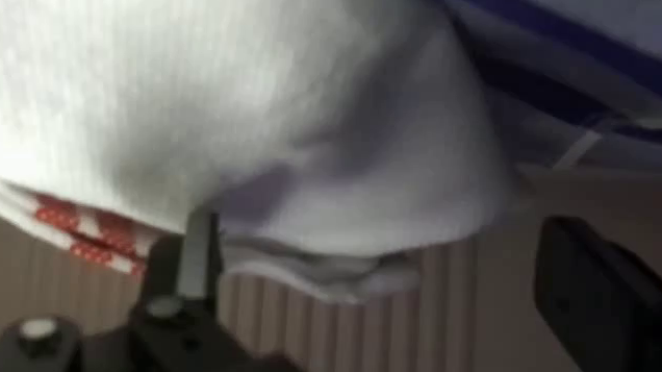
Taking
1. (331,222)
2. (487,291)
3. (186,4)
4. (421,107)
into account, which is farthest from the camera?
(487,291)

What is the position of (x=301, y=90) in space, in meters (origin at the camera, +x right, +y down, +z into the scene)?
(-0.005, -0.016, 0.123)

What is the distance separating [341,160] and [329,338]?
223 millimetres

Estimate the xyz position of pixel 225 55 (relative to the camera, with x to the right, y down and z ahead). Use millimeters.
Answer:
(-16, -20, 115)

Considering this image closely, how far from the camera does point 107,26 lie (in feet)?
0.35

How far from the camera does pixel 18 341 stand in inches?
4.22

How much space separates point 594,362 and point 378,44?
72 millimetres

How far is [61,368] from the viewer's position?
10.3 centimetres

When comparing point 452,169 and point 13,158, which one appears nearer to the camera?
point 13,158

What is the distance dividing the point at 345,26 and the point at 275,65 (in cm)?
1.2

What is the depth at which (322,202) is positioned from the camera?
0.16 m

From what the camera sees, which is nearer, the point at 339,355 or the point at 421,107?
the point at 421,107

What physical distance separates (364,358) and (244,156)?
0.770 ft

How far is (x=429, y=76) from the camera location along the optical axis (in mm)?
139

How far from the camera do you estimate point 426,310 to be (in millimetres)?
353

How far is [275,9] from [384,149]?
4.6 centimetres

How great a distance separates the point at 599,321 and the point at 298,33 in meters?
0.08

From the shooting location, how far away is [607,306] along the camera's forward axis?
14.3 cm

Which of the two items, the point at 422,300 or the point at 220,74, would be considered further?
the point at 422,300

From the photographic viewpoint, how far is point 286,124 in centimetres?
13.0

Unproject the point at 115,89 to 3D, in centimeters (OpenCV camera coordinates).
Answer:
(-3.3, -1.5, 11.5)

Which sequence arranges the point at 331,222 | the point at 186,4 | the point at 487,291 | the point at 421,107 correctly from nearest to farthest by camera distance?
the point at 186,4, the point at 421,107, the point at 331,222, the point at 487,291

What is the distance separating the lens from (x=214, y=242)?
0.15 metres
